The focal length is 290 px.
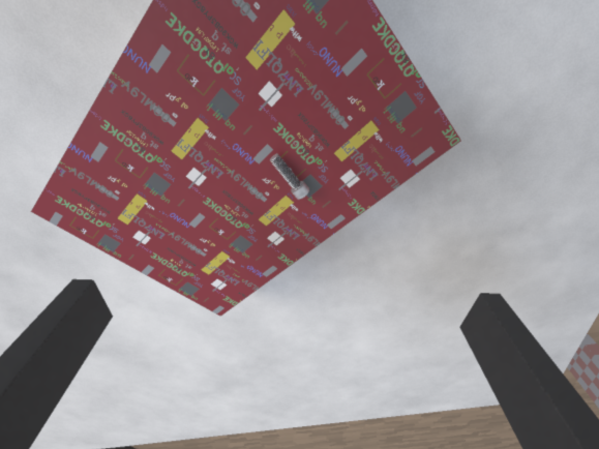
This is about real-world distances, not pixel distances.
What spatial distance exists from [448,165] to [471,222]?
50 millimetres

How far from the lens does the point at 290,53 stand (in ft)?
0.365

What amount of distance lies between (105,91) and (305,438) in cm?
281.6

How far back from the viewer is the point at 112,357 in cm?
28.5

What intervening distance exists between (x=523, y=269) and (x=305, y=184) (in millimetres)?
197

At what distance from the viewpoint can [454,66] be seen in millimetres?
143

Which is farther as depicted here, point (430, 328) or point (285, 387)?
point (285, 387)

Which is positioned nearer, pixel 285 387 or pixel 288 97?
pixel 288 97

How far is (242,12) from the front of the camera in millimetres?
104

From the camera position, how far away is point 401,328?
0.263 meters

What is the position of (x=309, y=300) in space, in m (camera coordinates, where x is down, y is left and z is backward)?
(0.064, -0.009, -0.239)

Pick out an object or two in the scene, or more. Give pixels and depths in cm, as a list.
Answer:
- book (221,124): 12.6 cm
- bolt (296,184): 13.6 cm

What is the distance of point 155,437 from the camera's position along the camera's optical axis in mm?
403

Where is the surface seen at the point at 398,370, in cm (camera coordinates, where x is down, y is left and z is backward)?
(15.7, -10.7, -30.6)

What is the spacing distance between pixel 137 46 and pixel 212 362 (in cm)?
27.9

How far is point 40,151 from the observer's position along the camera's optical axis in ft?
0.539

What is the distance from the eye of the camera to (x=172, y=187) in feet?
0.468
